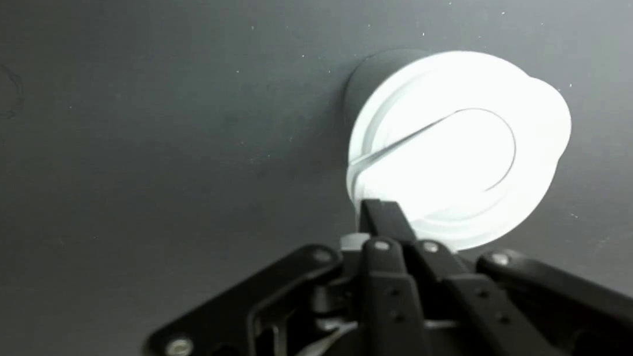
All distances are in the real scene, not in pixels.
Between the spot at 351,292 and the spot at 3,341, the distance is 596 mm.
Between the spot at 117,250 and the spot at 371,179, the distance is 400 mm.
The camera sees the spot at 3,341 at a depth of 526 mm.
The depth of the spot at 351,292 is 124 mm.
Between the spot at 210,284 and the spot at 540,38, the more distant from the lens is the spot at 210,284.
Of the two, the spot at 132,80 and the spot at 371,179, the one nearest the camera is the spot at 371,179.
